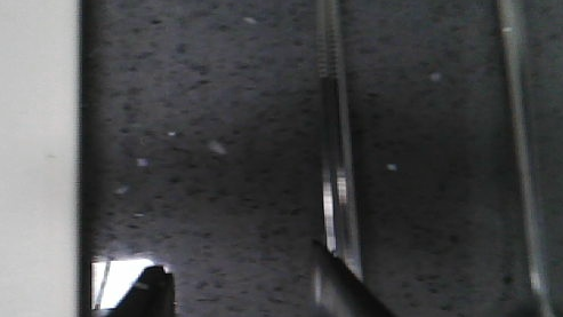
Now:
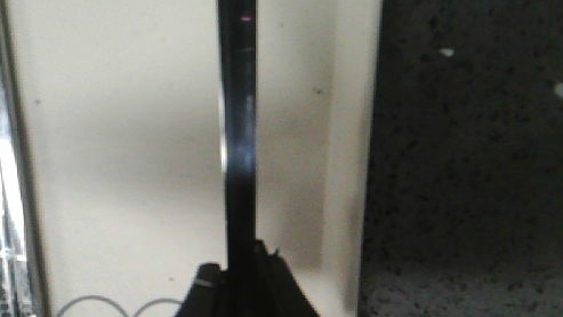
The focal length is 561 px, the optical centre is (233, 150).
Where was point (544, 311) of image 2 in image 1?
[226, 307]
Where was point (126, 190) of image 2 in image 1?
out of view
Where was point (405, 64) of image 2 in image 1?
[112, 135]
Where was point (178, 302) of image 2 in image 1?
out of view
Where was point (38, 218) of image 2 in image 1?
out of view
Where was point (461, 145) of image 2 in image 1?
[155, 189]
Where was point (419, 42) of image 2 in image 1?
[119, 120]
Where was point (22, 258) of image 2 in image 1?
out of view
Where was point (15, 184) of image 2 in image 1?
out of view
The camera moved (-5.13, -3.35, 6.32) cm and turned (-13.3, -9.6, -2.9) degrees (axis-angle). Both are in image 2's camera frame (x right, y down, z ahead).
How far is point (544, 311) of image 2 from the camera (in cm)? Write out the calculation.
Match in image 1: (226, 307)
Lens distortion: small
Without the rotation = (226, 307) rotated by (13.3, 9.6, 2.9) degrees = (315, 175)
Parallax in x = 315 − 544 = -229 px
Pixels from centre = 315 − 233 = 82 px
Depth = (focal length × move right − pixels from centre × move ahead) ÷ parallax = (561 × (-5.13) − 82 × 6.32) ÷ (-229) = (-2877.93 − 518.24) ÷ (-229) = -3396.17 ÷ (-229) = 14.8 cm
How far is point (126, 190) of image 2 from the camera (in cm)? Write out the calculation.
Match in image 1: out of view, so can't triangulate
Depth ≈ 15.4 cm
